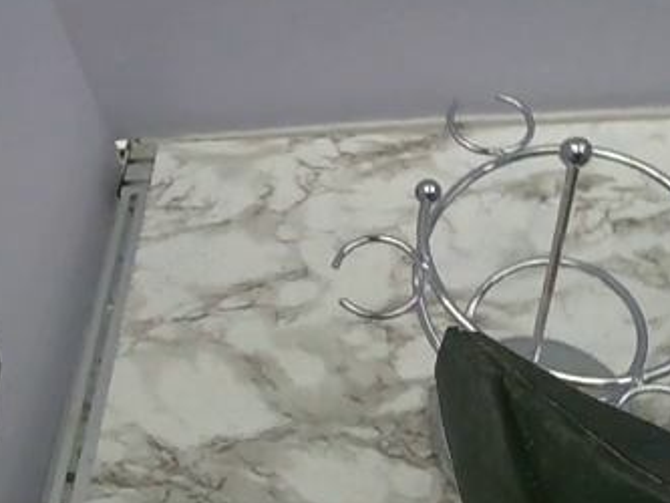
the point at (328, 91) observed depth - 78.4 cm.
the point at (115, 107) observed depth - 80.3 cm.
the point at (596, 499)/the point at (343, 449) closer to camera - The point at (596, 499).
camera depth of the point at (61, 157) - 70.0 cm.
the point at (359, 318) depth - 67.1 cm.
